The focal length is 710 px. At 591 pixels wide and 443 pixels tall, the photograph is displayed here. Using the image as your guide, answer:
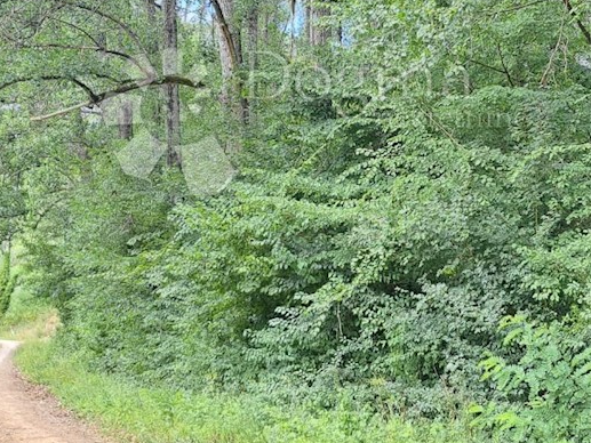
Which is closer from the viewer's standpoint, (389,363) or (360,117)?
(389,363)

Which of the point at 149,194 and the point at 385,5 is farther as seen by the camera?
the point at 149,194

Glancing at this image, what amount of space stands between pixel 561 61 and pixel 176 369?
731cm

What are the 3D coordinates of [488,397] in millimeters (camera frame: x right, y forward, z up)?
(1945, 7377, -1733)

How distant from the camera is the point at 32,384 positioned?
626 inches

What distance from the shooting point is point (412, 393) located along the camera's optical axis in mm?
7890

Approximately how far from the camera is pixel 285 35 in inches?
676

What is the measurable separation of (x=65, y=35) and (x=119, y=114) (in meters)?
3.38

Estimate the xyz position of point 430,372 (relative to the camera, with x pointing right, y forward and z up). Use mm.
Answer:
(1497, 8096, -1631)

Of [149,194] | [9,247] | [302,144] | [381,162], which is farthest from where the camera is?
[9,247]

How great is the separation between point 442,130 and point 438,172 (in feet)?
2.59

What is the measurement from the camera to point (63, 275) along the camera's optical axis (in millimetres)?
19404

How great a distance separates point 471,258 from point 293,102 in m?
5.41

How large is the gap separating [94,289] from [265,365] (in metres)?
6.51

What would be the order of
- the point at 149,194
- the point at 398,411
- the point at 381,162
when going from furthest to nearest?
1. the point at 149,194
2. the point at 381,162
3. the point at 398,411

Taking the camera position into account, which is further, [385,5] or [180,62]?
[180,62]

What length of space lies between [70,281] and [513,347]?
1241 cm

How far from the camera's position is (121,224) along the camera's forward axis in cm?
1467

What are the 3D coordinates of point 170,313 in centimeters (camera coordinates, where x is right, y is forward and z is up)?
(-212, 1253, -152)

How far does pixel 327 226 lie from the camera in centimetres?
955

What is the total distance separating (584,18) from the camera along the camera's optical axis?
24.5 feet

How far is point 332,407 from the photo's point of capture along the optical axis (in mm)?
8612

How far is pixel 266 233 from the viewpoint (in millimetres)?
9600
